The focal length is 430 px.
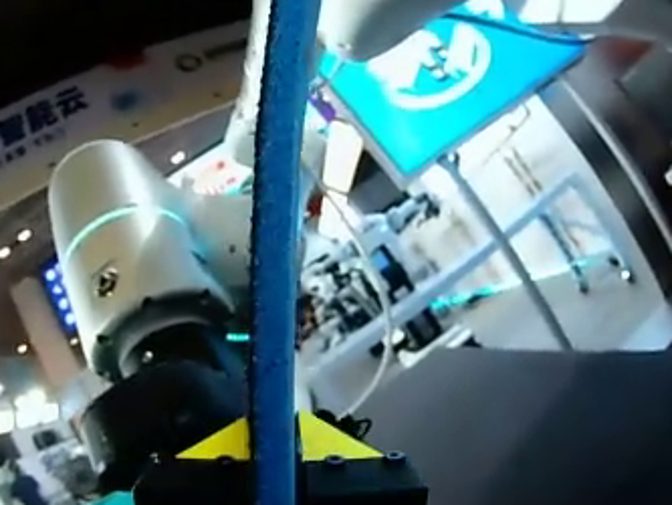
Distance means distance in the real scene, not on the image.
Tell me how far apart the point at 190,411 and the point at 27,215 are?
6.828 m

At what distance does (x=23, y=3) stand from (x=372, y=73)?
15.250 feet

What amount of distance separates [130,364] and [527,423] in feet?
1.201

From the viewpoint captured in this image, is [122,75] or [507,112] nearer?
[507,112]

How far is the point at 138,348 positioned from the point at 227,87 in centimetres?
587.1

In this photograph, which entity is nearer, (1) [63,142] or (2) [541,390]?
(2) [541,390]

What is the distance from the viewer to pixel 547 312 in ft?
4.740

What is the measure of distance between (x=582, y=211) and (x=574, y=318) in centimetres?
71.6

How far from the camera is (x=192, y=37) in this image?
17.755 feet

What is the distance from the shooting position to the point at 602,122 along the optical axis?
1.459 m

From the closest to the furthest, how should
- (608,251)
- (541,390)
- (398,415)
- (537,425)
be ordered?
1. (537,425)
2. (541,390)
3. (398,415)
4. (608,251)

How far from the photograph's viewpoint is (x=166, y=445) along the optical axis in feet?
0.452

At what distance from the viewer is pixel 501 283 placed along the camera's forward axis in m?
3.957

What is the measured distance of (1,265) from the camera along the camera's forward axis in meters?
5.068

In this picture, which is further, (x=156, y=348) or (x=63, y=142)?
(x=63, y=142)

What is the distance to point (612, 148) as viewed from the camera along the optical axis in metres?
1.483

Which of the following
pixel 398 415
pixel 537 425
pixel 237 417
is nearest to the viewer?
pixel 237 417

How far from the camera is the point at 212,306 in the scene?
24.1cm

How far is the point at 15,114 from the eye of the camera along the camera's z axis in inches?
182.74

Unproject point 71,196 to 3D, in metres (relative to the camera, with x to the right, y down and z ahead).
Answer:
(-0.188, -0.040, 0.263)

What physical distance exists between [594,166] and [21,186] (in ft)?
19.901

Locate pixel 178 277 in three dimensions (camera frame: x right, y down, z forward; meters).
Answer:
(-0.088, 0.014, 0.229)

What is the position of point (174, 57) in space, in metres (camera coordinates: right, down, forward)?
(-2.227, -2.792, 5.311)
